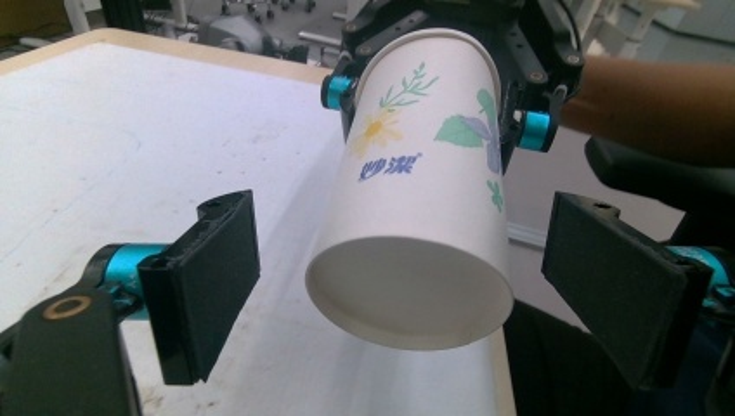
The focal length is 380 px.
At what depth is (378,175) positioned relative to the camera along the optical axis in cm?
10.0

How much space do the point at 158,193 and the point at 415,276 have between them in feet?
0.860

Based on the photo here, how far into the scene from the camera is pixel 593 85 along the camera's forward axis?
29.9cm

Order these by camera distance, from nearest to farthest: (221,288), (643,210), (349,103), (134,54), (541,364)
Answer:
1. (221,288)
2. (349,103)
3. (541,364)
4. (134,54)
5. (643,210)

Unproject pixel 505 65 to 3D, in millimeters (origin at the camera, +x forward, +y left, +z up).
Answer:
(182, -67, 69)

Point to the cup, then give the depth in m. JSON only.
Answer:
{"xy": [425, 200], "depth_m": 0.092}

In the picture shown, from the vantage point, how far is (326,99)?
173mm

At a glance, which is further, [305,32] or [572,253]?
[305,32]

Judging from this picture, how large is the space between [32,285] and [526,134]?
27.5 cm

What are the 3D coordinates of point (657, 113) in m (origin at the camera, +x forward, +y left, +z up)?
(0.302, -0.235, 0.076)

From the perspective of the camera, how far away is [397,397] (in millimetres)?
197

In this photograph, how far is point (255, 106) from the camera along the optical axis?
42.3cm

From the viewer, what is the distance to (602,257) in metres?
0.082

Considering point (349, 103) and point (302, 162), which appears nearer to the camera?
point (349, 103)

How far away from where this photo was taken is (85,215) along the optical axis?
0.857ft

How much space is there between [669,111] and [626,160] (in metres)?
0.051

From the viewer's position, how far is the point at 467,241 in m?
0.088

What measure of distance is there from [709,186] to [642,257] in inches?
14.27
